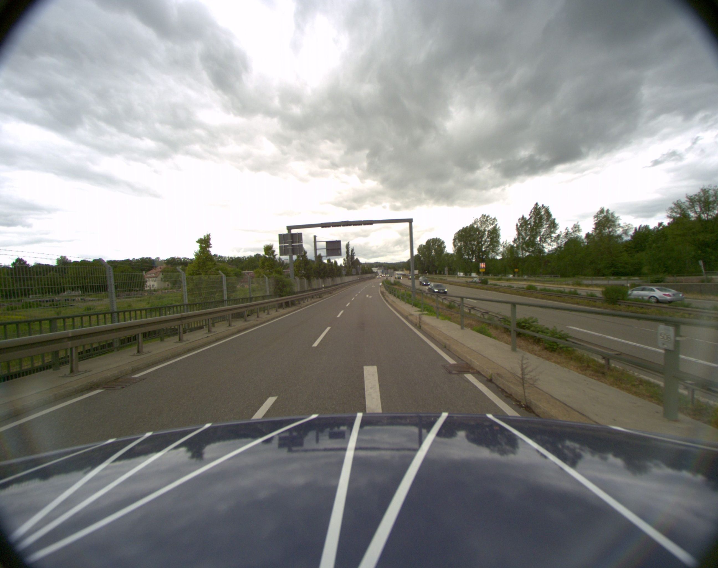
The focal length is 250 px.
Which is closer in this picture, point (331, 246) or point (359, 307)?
point (359, 307)

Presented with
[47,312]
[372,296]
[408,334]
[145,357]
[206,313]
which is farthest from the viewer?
[372,296]

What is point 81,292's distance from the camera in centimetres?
554

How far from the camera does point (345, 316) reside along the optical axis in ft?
43.8

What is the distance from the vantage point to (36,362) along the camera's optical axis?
3949mm

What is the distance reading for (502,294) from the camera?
33.5 metres

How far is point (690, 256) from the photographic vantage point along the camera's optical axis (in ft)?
118

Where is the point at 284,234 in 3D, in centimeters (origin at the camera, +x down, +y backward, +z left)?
(-486, -2346, 707)

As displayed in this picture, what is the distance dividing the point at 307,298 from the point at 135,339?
19464 millimetres

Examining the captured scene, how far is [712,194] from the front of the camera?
34679 mm

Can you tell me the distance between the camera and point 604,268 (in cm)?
5436

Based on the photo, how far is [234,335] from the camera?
8.94 m

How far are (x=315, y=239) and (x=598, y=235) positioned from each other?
54176 mm

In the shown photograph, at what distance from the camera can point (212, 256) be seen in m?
12.3

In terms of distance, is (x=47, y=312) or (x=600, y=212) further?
(x=600, y=212)

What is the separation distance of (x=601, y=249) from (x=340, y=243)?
51.1m

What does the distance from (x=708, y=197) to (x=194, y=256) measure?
199ft

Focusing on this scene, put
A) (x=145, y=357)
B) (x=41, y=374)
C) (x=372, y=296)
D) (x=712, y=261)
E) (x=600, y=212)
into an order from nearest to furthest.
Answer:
(x=41, y=374) < (x=145, y=357) < (x=372, y=296) < (x=712, y=261) < (x=600, y=212)

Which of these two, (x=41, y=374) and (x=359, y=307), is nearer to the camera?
(x=41, y=374)

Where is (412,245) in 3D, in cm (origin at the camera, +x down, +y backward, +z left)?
(-366, -2266, -468)

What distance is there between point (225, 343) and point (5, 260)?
15.6ft

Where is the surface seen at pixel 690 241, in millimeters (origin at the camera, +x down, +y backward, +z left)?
(-6453, -35924, -47091)

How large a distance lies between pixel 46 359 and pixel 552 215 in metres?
81.0
